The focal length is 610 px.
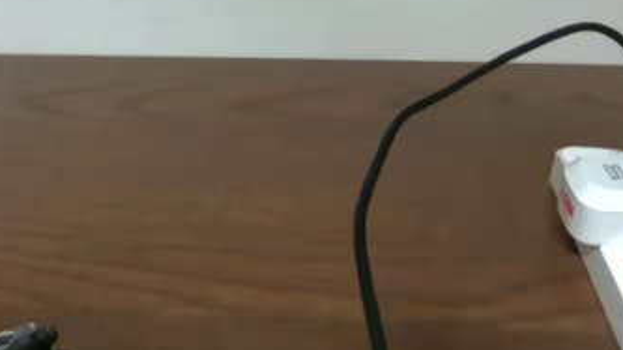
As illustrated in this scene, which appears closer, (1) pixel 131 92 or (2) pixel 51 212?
(2) pixel 51 212

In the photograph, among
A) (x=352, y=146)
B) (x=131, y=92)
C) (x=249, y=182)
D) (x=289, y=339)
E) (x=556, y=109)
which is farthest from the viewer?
(x=131, y=92)

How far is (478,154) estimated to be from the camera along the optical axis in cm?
44.2

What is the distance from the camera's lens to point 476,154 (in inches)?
17.41

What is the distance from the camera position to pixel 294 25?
596 mm

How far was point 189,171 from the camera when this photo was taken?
0.447m

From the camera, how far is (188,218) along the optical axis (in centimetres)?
39.9

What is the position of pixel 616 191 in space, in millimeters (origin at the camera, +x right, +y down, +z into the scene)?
(168, 9, 326)

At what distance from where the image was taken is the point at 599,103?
1.641 ft

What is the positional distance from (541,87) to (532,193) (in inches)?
6.66

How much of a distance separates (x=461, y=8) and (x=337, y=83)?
0.467 feet

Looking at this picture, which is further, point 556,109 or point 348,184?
point 556,109

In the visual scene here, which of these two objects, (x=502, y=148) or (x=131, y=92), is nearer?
(x=502, y=148)

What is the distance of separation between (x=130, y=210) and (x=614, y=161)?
30.6 cm

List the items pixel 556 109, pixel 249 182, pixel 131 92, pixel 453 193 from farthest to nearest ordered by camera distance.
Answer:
pixel 131 92, pixel 556 109, pixel 249 182, pixel 453 193

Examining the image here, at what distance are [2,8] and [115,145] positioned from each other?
249 millimetres

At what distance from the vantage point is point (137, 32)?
2.017 feet

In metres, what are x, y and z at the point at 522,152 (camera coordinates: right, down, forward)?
(0.157, -0.017, 0.441)

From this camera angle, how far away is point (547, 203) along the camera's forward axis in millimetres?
390

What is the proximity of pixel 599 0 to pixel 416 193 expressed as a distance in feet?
1.016

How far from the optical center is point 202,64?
60.8 centimetres

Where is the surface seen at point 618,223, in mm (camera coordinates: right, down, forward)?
(168, 27, 324)

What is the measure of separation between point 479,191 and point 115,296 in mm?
236
